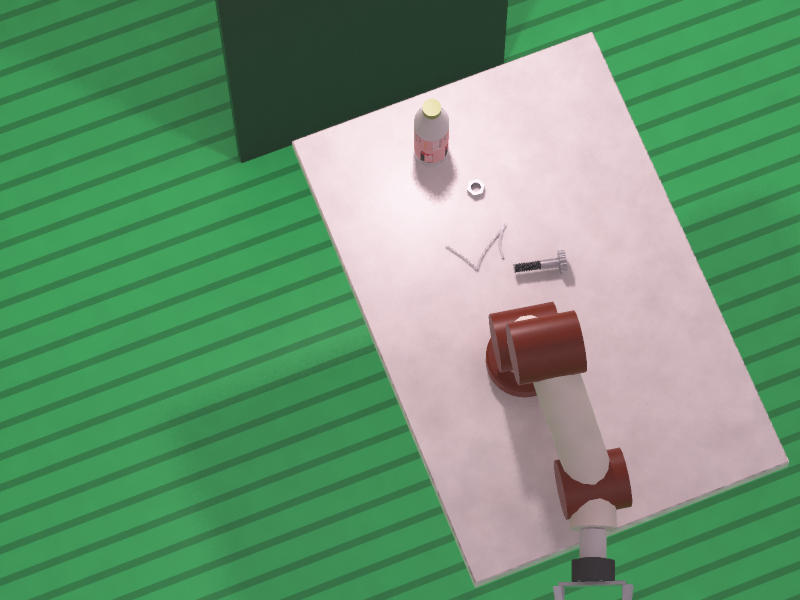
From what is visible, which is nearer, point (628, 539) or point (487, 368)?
point (487, 368)

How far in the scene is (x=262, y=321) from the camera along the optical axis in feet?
18.40

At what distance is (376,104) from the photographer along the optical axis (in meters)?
5.71

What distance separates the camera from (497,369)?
461.3cm

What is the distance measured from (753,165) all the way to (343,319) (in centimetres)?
86.3

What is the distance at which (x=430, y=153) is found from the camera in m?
4.71

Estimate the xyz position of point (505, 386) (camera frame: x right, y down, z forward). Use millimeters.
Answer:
(167, 137, 4607)

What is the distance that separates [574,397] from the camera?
431.7cm

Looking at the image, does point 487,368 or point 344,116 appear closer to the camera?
point 487,368

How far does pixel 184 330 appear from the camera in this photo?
18.385ft

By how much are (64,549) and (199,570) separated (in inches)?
10.13

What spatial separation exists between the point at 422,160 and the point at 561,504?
2.099 ft

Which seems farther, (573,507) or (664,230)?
(664,230)

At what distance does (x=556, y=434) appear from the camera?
4.37m

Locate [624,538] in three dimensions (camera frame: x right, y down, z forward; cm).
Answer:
(42.1, 44.7, 546.1)

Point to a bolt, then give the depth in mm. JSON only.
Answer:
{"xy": [544, 264], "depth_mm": 4681}

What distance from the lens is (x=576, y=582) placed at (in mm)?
4427

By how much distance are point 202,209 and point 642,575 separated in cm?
111.5
